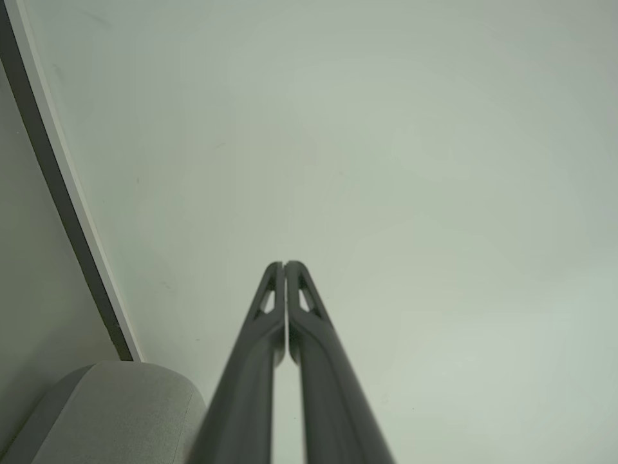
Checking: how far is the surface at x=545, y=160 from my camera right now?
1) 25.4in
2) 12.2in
1
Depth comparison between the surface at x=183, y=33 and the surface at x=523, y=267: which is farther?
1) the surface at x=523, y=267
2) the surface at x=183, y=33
1
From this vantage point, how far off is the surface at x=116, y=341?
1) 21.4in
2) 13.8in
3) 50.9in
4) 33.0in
4
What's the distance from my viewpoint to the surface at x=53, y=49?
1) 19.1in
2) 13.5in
1
